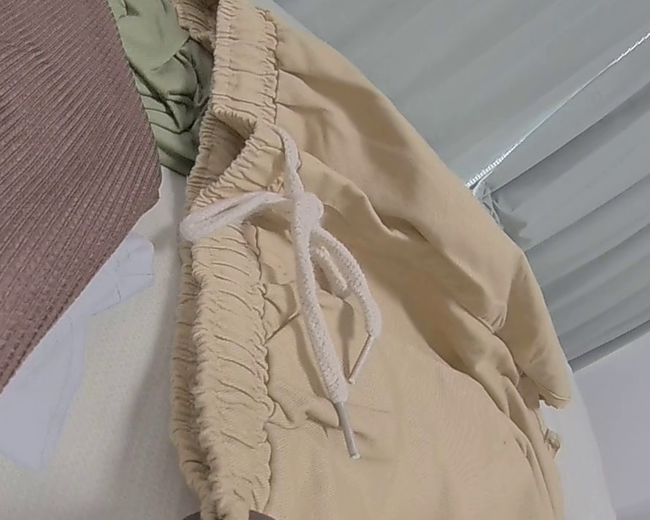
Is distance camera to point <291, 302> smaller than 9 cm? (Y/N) N.
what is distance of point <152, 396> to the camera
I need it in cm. 9.6 cm.
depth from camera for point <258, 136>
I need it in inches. 5.6 in.
